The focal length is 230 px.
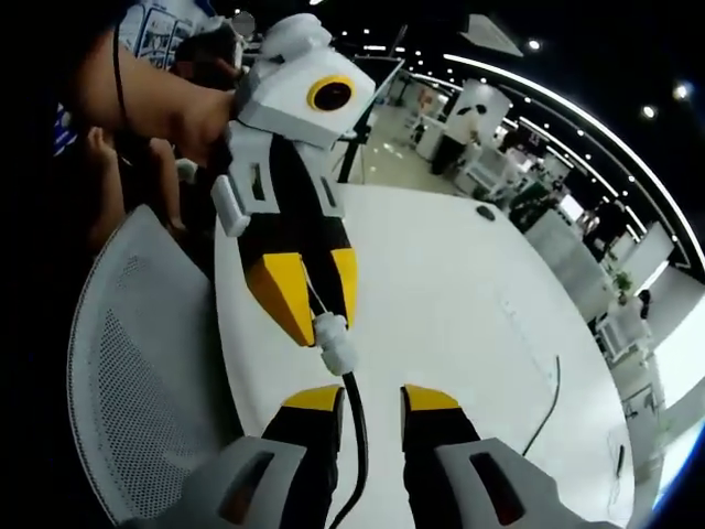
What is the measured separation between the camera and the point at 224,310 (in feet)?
0.946

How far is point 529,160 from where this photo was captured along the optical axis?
8.135 feet

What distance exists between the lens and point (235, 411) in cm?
21.8

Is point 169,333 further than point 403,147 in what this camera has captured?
No

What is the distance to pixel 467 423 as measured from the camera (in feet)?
0.212

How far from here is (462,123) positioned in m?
2.576

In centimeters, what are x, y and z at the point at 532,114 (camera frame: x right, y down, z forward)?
(393.1, -369.9, 333.5)

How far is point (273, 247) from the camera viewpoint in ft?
0.328

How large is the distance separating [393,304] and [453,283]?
0.179 meters

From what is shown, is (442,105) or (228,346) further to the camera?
(442,105)

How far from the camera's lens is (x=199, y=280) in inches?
11.55

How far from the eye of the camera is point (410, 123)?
3748mm

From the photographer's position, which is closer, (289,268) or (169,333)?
(289,268)

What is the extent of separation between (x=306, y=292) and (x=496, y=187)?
2976 millimetres

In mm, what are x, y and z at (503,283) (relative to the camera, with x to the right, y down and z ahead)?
(400, 28, 576)

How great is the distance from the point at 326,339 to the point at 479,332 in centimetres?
41.2

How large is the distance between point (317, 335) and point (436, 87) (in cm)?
621.2

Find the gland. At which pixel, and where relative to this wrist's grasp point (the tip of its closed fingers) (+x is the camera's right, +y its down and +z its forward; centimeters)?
[334,344], offset (-1.8, -2.7, -1.5)

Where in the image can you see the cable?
(361, 442)
